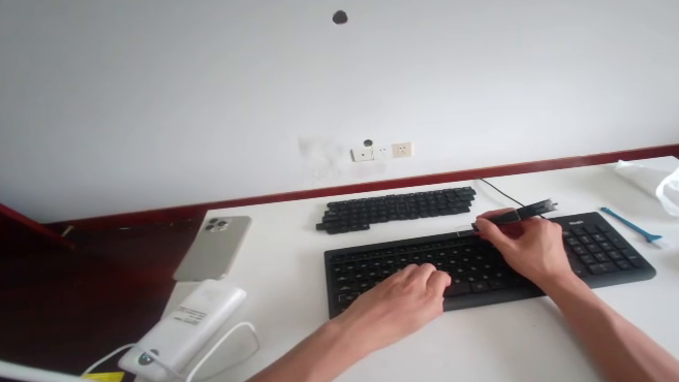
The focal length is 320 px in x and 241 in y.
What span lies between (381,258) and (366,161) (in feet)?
3.641

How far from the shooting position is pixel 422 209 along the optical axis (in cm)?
52.8

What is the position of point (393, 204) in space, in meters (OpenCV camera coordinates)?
(0.095, 0.032, 0.551)

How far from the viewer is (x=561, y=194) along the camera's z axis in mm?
500

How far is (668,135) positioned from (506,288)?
1688 millimetres

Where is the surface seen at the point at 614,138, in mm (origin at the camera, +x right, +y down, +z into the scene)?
(1284, -333, 1376)

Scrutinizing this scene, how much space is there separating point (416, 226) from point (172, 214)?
65.21 inches

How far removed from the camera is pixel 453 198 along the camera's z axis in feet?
1.763

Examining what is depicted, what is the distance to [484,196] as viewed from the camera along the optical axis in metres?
0.527

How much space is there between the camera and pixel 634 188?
1.552ft

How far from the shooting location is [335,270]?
0.448m

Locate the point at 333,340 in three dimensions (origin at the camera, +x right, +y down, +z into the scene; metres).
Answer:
(-0.006, 0.191, 0.292)

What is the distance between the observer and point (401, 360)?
0.321 metres

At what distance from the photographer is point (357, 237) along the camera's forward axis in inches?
19.67

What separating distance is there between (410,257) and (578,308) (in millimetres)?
216

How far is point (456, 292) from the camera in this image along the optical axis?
0.374 metres

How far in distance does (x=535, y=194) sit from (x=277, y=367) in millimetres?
503

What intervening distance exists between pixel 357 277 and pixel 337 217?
155mm
